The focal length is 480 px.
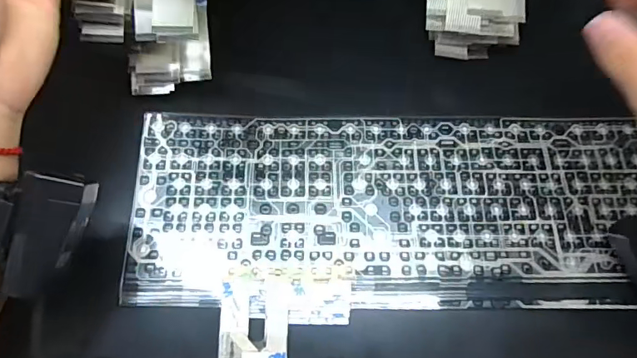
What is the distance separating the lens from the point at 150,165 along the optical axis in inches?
13.37

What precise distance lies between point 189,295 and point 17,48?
0.567 feet

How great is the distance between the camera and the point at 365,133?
0.36 m

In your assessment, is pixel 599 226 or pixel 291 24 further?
pixel 291 24

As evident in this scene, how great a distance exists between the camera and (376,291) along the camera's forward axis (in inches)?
12.29

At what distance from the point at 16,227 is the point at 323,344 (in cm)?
18.7

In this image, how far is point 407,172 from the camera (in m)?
0.35

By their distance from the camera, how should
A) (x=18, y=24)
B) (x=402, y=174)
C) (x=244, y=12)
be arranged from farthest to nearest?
(x=244, y=12) > (x=402, y=174) > (x=18, y=24)

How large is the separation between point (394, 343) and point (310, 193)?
0.370 ft

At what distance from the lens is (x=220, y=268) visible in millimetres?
314

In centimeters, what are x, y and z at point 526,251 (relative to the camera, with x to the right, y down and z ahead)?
(14.1, 4.9, 32.6)

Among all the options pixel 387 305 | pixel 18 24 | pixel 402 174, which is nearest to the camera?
pixel 18 24

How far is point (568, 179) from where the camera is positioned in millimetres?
349

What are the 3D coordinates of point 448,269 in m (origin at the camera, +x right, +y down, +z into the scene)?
(0.086, 0.060, 0.319)

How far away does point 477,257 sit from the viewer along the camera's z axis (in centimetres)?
32.3

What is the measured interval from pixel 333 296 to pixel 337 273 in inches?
0.60

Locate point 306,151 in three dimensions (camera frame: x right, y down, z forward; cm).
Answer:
(-0.9, -2.0, 35.0)

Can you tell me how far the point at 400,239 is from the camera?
1.067 feet

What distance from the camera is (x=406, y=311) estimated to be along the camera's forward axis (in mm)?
307

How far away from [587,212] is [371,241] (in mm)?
155

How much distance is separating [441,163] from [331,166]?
0.263 feet

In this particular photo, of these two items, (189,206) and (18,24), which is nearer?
(18,24)

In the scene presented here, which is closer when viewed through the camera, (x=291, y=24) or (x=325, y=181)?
(x=325, y=181)
